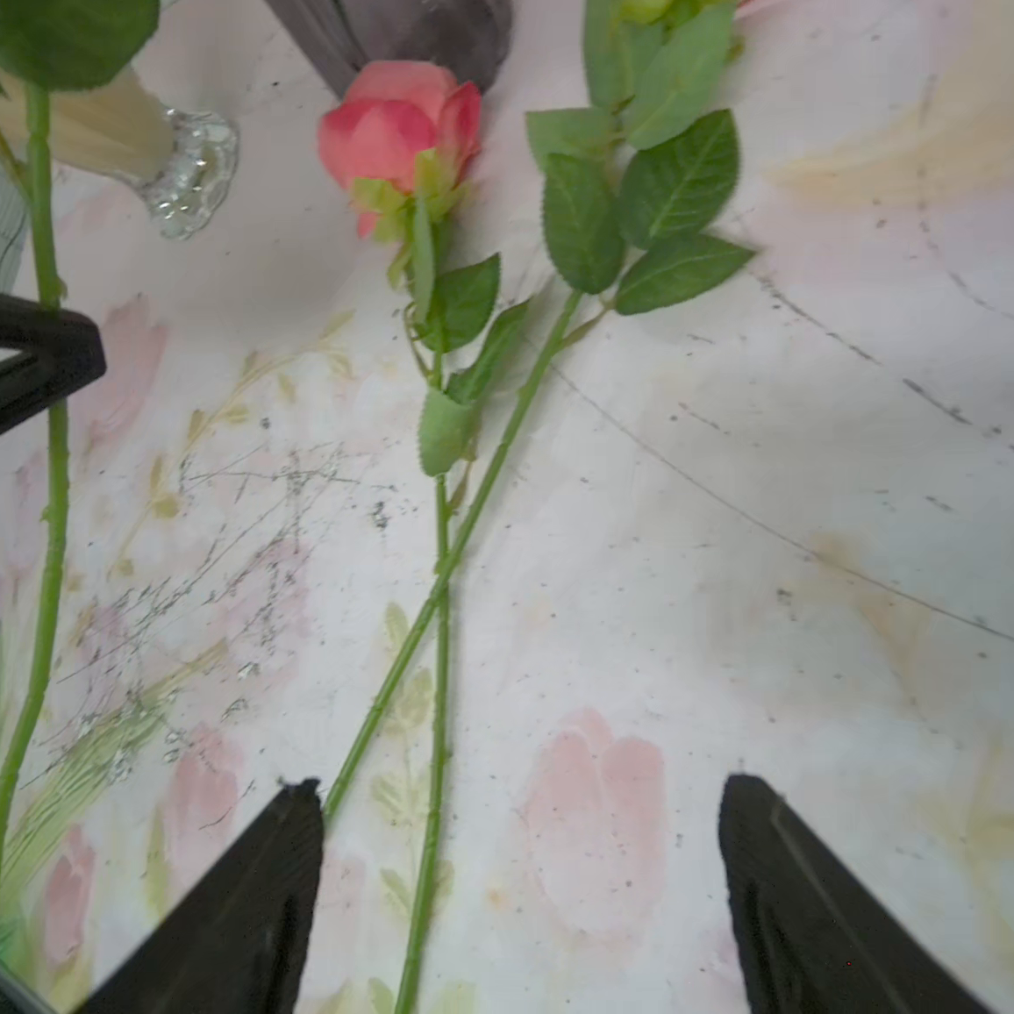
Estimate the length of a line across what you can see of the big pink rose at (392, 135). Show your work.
Physical size ≈ 7.7 cm
Edge pixels: (329, 174), (474, 86)
Size in the image = √((474 - 329)² + (174 - 86)²) = 170 px
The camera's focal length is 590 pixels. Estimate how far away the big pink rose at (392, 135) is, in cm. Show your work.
Distance from the camera = focal length · physical size / size in the image = 590 · 7.7 / 170 = 26.7 cm
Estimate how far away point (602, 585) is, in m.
0.22
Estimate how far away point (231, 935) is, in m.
0.07
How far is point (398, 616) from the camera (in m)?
0.27
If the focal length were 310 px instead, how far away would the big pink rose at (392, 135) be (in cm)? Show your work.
Distance from the camera = focal length · physical size / size in the image = 310 · 7.7 / 170 = 14.0 cm
